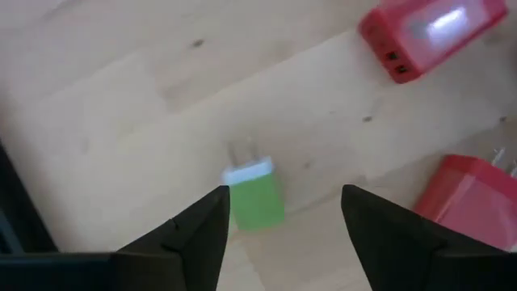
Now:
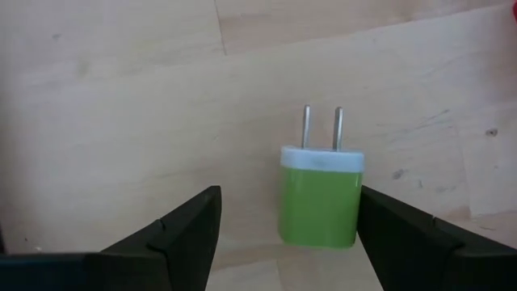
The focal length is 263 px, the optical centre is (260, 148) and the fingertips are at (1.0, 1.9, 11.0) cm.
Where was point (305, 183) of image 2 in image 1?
[242, 191]
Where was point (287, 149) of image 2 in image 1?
[225, 173]
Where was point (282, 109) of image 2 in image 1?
[216, 144]
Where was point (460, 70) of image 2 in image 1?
[334, 83]
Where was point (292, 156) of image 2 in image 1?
[227, 178]
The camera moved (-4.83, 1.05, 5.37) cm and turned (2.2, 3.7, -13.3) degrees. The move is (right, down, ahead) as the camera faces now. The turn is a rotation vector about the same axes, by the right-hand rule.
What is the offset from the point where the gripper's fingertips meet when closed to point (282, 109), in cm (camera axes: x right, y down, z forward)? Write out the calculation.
Same point in image 1: (216, 144)
Lens distortion: small
With the camera's turn undone = (216, 144) rotated by (-2.2, -3.7, 13.3) degrees = (199, 142)
Shift in x = 199 - 282 = -83 px
Pixels from centre = 199 - 260 = -61 px
Depth = (focal length * move right - pixels from centre * move ahead) / shift = (263 * (-4.83) - (-61) * 5.37) / (-83) = (-1270.29 - (-327.57)) / (-83) = -942.72 / (-83) = 11.4 cm
Right of the camera = (x - centre x) * depth / focal length = (282 - 260) * 11.4 / 263 = 1.0 cm
Down from the camera = (y - centre y) * depth / focal length = (109 - 148) * 11.4 / 263 = -1.7 cm
From the fingertips = (right, down, depth) - fingertips = (1.0, -1.7, 11.4) - (1.0, 1.9, 11.0) = (0.0, -3.6, 0.4) cm
Between the fingers? no
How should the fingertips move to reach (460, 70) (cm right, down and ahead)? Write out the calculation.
Same point in image 1: (334, 83)
Lens distortion: small
With the camera's turn undone = (334, 83) rotated by (-2.2, -3.7, 13.3) degrees = (327, 111)
Shift in x = 327 - 460 = -133 px
Pixels from centre = 327 - 260 = 67 px
Depth = (focal length * move right - pixels from centre * move ahead) / shift = (263 * (-4.83) - 67 * 5.37) / (-133) = (-1270.29 - 359.79) / (-133) = -1630.08 / (-133) = 12.3 cm
Right of the camera: about 9.5 cm
Down from the camera: about -3.7 cm
From the fingertips = (right, down, depth) - fingertips = (9.5, -3.7, 12.3) - (1.0, 1.9, 11.0) = (8.5, -5.6, 1.3) cm
Between the fingers? no
